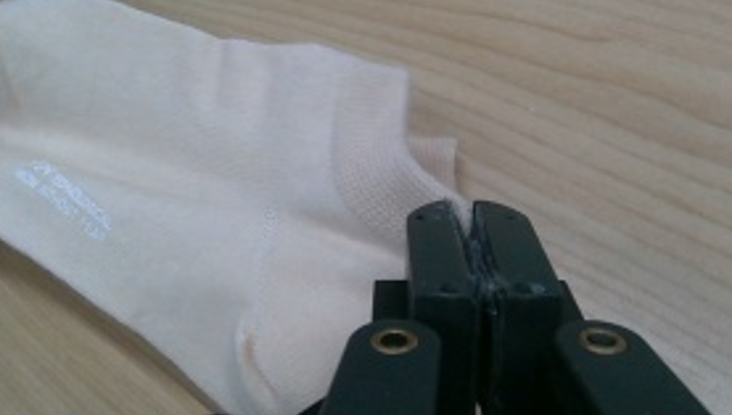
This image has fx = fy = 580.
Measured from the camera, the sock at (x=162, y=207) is 6.3 inches away.
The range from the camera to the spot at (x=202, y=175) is 6.4 inches.
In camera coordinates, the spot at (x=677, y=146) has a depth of 5.8 inches.
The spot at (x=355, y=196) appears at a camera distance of 5.3 inches.
